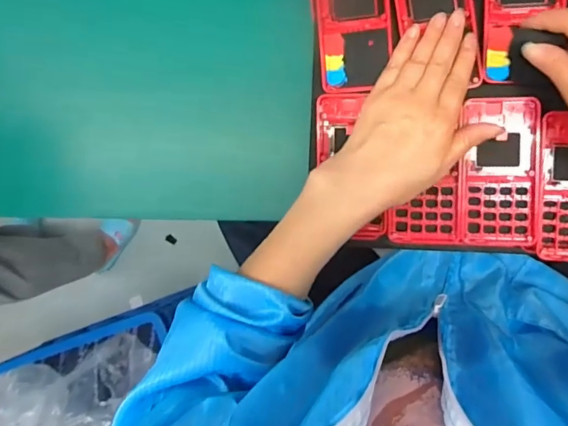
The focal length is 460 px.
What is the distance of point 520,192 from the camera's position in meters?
0.368

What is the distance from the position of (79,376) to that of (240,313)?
102.8 centimetres

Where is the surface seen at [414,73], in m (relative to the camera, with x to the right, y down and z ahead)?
(0.105, -0.112, 0.354)

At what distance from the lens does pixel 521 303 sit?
0.463 metres

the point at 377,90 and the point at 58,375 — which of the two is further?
the point at 58,375

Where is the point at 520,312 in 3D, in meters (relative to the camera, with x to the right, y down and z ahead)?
(0.245, 0.104, 0.450)

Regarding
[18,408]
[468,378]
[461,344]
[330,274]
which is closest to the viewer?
[468,378]

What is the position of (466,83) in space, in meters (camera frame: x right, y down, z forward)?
(0.148, -0.104, 0.350)

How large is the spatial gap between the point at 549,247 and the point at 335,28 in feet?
0.865

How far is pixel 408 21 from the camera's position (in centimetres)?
37.3

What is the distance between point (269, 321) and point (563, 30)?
0.995ft

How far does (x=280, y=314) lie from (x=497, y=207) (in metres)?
0.203

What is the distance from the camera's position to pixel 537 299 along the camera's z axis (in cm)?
48.3

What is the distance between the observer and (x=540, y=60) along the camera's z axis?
30.4cm

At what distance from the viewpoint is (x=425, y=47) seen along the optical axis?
1.177 ft

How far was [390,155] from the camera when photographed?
34.1 cm

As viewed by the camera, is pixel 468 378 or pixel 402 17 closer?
pixel 468 378

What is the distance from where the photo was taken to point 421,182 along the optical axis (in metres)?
0.347

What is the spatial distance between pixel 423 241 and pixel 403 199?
0.198 feet

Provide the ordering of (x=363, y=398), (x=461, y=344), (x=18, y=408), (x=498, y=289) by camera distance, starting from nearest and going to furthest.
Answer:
(x=363, y=398) < (x=461, y=344) < (x=498, y=289) < (x=18, y=408)

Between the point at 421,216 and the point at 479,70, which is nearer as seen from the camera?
the point at 479,70

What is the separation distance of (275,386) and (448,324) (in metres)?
0.165

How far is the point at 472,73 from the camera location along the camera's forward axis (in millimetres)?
359
